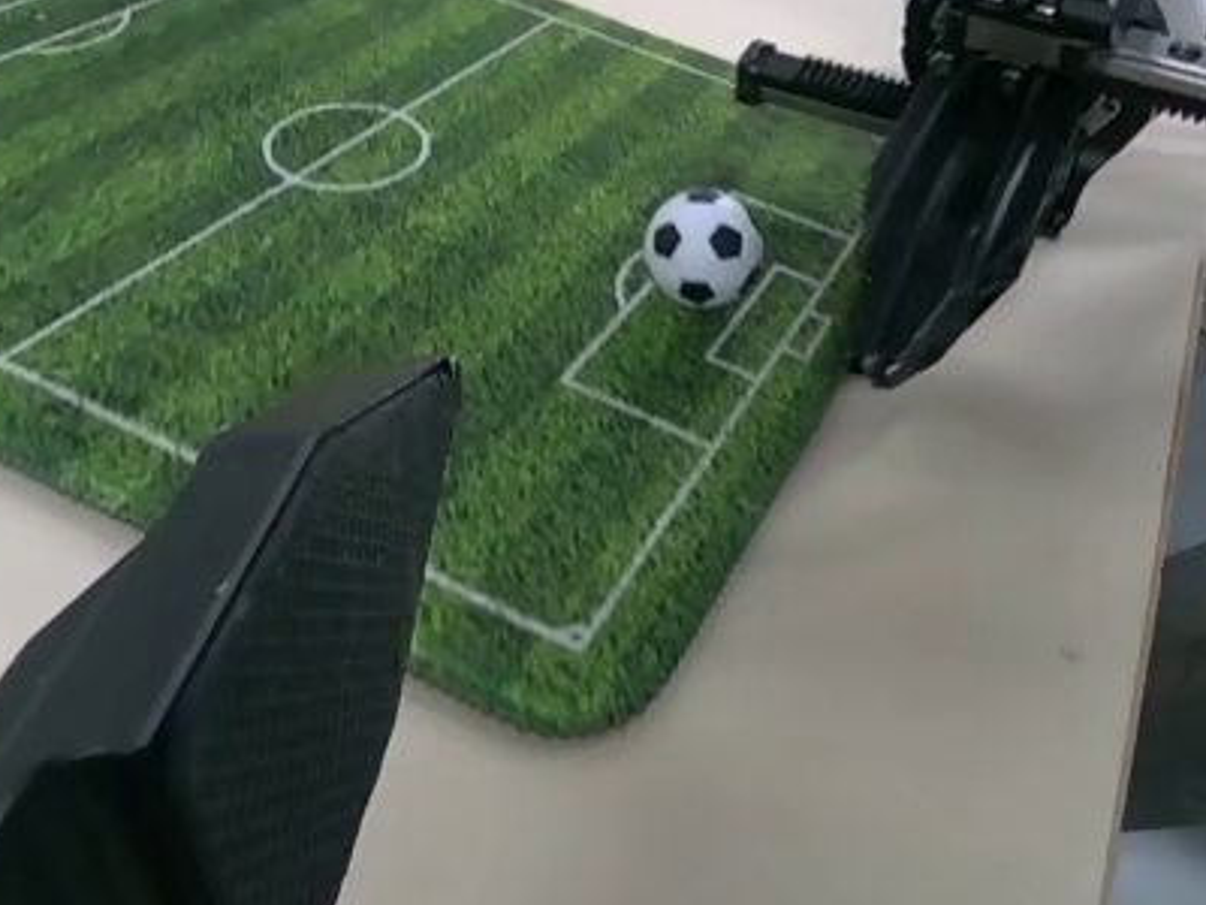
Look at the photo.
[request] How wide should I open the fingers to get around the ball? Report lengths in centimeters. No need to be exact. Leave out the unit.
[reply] 2
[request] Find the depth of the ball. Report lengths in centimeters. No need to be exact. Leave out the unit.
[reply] 23
